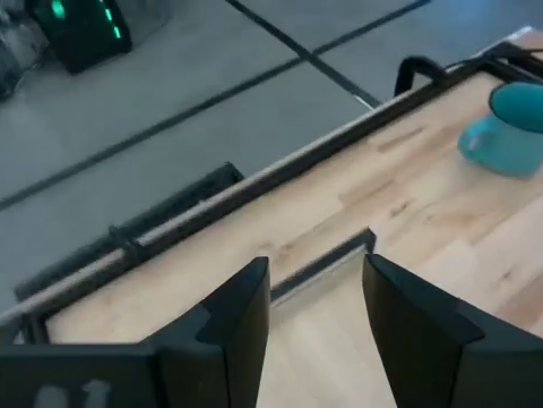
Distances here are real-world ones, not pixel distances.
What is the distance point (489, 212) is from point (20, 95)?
9.193 feet

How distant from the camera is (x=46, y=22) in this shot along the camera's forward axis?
7.404ft

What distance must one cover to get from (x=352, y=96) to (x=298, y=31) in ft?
2.65

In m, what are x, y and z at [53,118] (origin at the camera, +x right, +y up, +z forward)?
(-1.306, 0.512, 2.220)

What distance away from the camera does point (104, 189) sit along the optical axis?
5.932ft

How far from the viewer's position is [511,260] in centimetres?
46.4

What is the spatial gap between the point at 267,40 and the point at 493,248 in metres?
2.34

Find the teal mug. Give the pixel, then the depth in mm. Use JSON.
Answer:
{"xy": [522, 128], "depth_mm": 471}

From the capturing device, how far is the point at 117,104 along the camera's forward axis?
2229 millimetres

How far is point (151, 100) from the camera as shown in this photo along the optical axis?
2215mm

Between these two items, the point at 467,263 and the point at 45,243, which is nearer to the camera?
the point at 467,263

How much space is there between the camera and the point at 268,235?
0.53 meters

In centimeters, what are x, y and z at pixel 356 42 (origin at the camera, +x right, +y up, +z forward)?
(54.9, 103.5, 234.3)

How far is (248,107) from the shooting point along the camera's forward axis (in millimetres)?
2072

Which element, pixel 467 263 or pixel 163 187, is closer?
pixel 467 263

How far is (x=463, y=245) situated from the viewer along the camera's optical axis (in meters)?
0.48

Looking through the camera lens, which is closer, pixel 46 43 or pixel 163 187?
pixel 163 187

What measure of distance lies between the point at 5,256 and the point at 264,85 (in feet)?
5.13
